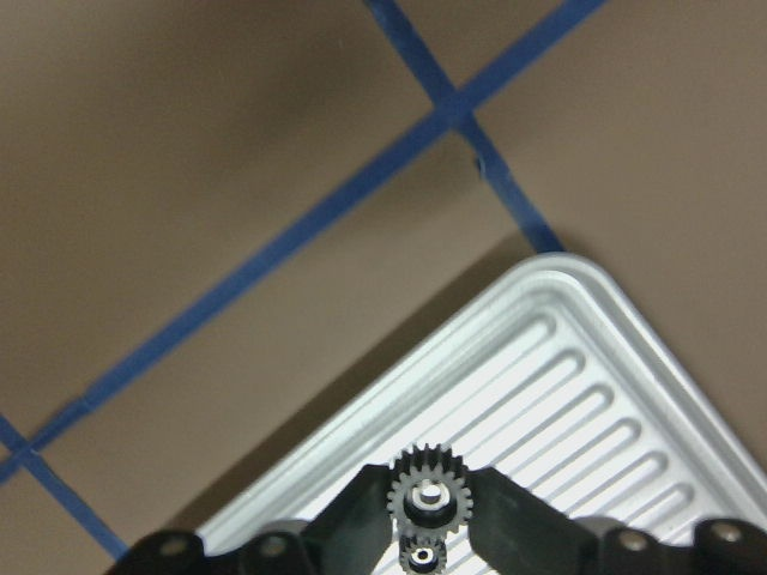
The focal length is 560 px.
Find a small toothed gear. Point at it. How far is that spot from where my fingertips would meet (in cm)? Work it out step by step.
Where the fingertips would meet: pixel (426, 488), depth ~ 16.0 cm
Small toothed gear: pixel (429, 503), depth ~ 14.4 cm
Forward = object depth - fingertip depth = 14.4 - 16.0 = -1.6 cm
Right of the fingertips ~ 0.0 cm
Down from the fingertips ~ -0.2 cm
Distance = sqrt(forward**2 + right**2 + down**2) = sqrt((-1.6)**2 + 0.0**2 + (-0.2)**2) = 1.6 cm
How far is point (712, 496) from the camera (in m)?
0.241
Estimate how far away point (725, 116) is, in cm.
21.1
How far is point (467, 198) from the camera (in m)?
0.220
